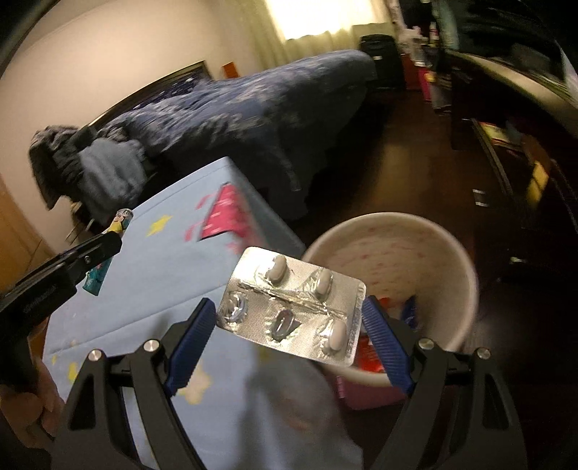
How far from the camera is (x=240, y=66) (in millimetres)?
2577

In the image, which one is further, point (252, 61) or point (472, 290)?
point (252, 61)

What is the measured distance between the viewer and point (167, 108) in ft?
2.57

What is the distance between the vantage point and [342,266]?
344mm

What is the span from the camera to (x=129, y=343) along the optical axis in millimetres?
171

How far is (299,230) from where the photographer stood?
91.5 cm

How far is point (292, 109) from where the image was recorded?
620 mm

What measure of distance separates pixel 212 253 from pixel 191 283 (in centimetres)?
3.9

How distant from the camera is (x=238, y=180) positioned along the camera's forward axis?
1.342 feet

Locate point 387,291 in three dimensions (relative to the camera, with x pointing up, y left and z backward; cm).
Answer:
(-9.9, -19.0, -39.6)

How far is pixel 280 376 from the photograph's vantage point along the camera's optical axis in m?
0.15

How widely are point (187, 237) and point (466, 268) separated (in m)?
0.34

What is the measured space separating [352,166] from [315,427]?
3.850 ft

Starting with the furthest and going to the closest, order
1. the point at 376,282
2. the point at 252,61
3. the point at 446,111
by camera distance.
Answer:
1. the point at 252,61
2. the point at 446,111
3. the point at 376,282

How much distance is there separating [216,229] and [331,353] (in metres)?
0.19

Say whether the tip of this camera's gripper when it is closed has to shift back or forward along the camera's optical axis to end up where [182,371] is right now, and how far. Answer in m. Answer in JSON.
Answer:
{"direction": "back", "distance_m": 0.065}

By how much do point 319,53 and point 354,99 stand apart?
1.84 metres

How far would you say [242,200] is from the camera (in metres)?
0.38

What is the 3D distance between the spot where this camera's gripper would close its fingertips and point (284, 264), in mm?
23

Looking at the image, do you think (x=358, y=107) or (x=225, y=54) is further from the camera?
(x=225, y=54)

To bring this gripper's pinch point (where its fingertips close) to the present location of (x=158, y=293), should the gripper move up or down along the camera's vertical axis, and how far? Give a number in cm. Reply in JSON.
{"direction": "down", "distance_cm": 2.2}

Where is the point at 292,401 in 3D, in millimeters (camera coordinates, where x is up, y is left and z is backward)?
(-134, -2, -151)

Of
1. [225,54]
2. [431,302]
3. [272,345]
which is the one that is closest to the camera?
[272,345]

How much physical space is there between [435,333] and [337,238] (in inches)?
8.82

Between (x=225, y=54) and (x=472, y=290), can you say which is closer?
(x=472, y=290)

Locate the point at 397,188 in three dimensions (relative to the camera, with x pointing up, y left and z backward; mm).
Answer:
(242, -496, -925)

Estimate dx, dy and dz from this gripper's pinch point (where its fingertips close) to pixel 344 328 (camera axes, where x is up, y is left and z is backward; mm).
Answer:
(-9, -28, 22)
